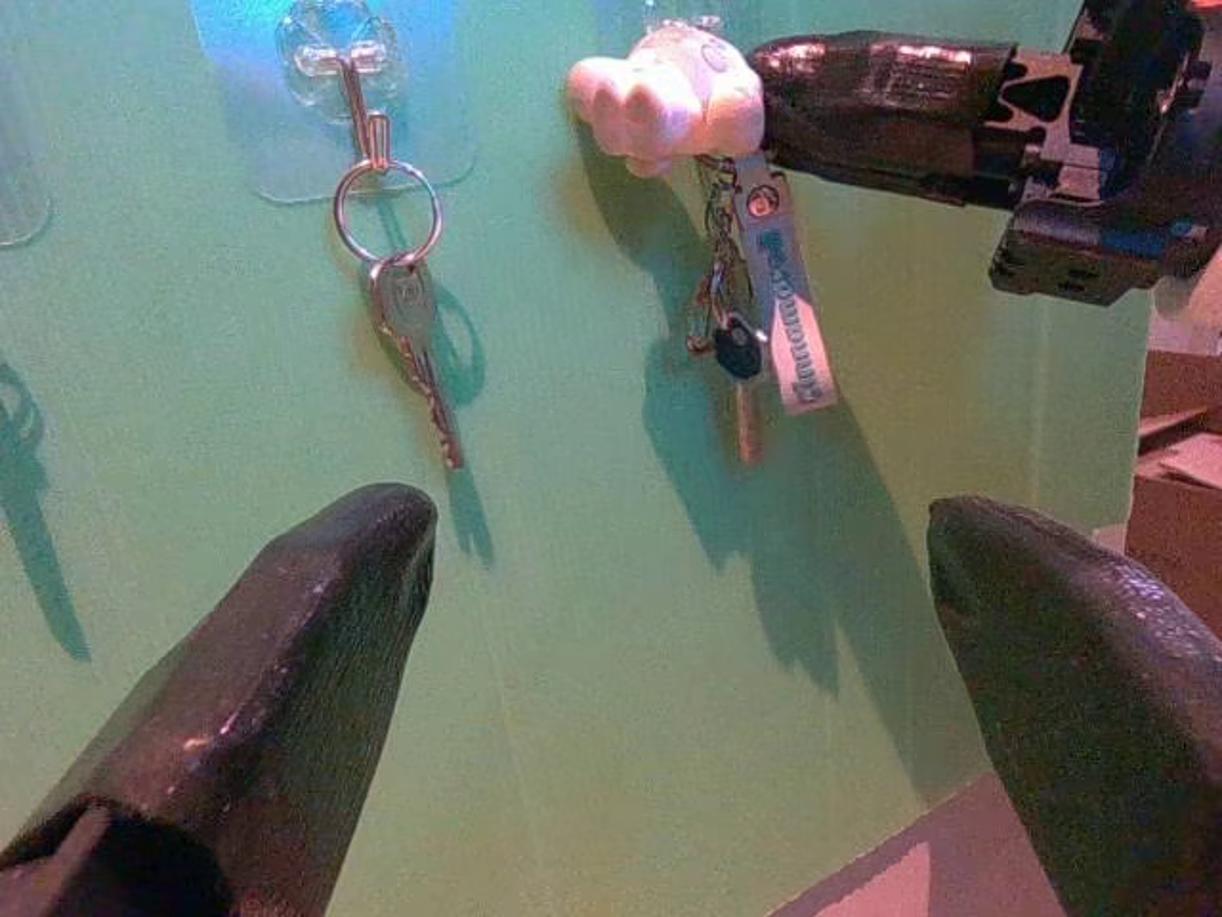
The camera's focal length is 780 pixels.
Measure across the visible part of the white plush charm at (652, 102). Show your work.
Real size ≈ 4.3 cm
Opposite edges: (582, 119), (757, 78)
Size in pixels = √((757 − 582)² + (119 − 78)²) = 180 px
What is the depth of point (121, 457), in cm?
16.5
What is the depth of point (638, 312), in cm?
21.9
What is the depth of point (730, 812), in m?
0.289
